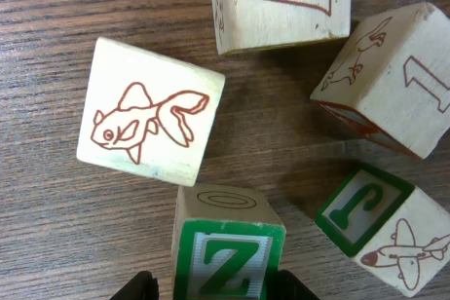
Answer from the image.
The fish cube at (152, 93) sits 74 millimeters from the camera.
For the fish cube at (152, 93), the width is 30 millimeters.
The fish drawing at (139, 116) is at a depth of 75 millimeters.
